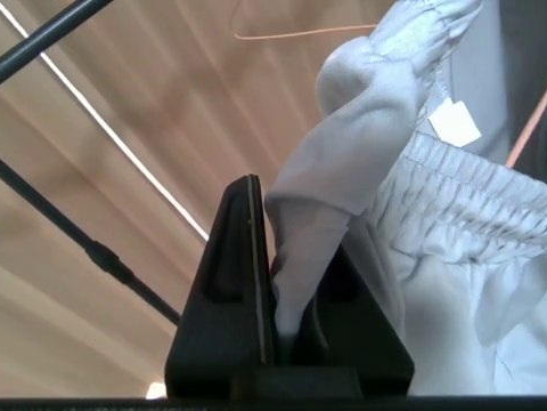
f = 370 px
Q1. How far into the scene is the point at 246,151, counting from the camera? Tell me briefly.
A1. Close to 92.5 centimetres.

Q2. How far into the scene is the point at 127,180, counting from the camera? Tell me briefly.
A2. Close to 81.7 centimetres.

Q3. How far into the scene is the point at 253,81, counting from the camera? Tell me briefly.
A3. Close to 85.4 centimetres.

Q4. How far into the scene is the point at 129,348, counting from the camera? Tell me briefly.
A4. Close to 109.2 centimetres.

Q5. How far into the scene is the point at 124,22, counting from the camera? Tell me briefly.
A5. Close to 66.2 centimetres.

